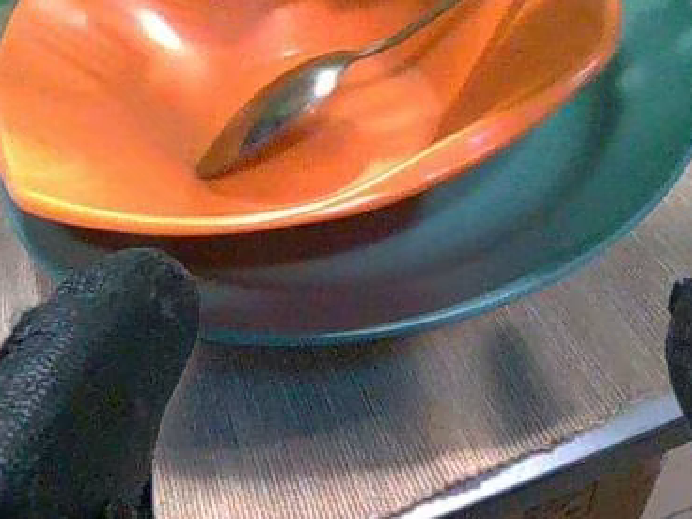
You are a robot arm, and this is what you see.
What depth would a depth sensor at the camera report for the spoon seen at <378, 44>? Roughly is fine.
~25 cm.
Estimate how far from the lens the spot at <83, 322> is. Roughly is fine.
~8 cm.
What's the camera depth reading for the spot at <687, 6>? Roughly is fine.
~23 cm.
